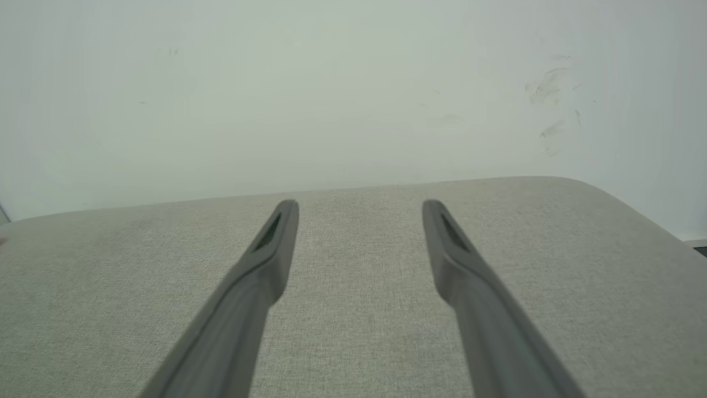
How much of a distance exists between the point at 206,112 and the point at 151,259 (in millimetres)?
400

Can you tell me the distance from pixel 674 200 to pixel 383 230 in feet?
2.541

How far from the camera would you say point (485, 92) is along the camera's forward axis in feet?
2.009

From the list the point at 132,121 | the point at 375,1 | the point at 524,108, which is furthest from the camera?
the point at 132,121

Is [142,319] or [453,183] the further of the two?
[453,183]

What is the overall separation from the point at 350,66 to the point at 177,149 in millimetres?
437

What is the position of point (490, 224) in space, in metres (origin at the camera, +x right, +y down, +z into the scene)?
(0.167, 0.031, 0.377)

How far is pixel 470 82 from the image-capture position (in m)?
0.606

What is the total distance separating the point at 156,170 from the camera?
0.734 m

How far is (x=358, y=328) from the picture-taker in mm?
258

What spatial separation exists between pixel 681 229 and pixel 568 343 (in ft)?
2.624

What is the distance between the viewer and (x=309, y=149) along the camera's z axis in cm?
68.6

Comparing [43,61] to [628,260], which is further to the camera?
[43,61]

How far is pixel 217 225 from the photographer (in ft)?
1.424

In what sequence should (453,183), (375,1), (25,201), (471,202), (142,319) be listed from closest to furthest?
(142,319) → (471,202) → (453,183) → (375,1) → (25,201)

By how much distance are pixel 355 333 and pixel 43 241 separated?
1.683 feet

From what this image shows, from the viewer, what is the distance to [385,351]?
0.239m

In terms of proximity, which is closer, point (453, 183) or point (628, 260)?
point (628, 260)

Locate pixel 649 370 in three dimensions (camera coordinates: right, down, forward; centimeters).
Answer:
(20.8, 12.1, 20.7)

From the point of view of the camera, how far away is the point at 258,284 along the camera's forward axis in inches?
3.09

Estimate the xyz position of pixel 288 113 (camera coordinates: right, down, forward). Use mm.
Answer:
(-139, -182, 655)

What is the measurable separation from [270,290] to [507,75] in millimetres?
661

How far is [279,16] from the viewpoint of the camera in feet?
1.892
